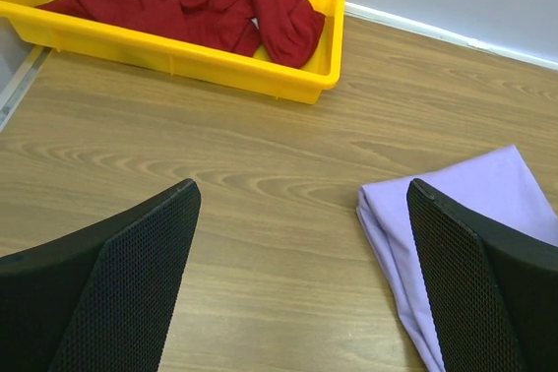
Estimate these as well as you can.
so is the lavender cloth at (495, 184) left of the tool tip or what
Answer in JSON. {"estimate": false}
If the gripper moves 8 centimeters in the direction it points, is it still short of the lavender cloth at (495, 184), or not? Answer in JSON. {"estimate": true}
